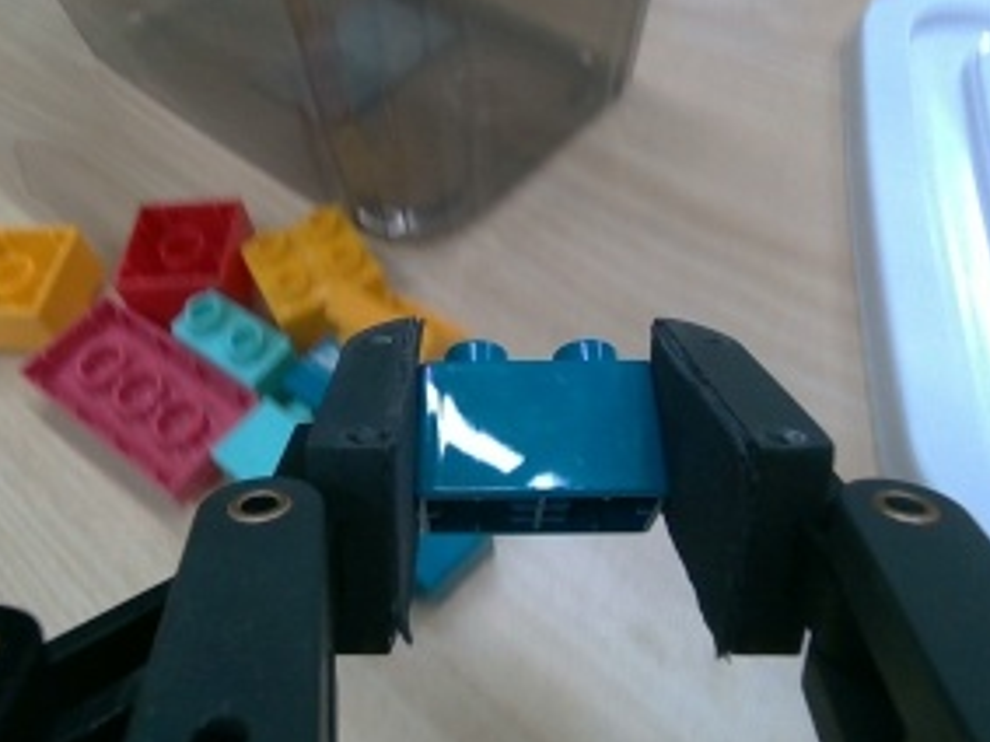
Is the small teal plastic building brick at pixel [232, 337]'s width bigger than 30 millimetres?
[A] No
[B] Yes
A
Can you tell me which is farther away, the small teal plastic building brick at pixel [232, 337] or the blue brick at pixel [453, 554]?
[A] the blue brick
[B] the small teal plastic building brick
B
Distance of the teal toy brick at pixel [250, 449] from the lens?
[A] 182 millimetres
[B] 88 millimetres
A
